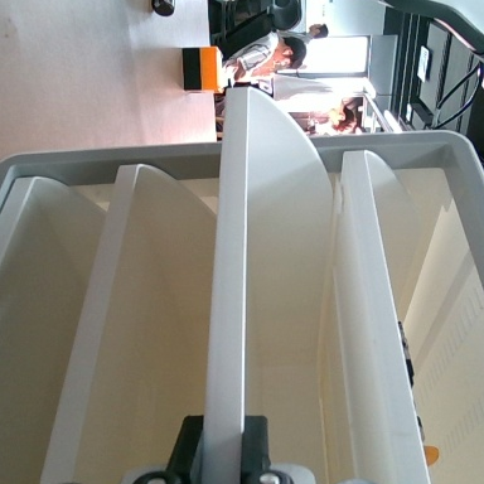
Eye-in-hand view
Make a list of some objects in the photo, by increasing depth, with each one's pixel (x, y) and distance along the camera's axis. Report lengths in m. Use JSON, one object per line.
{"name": "orange object", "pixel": [431, 453], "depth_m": 0.257}
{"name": "orange object", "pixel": [202, 66], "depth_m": 0.906}

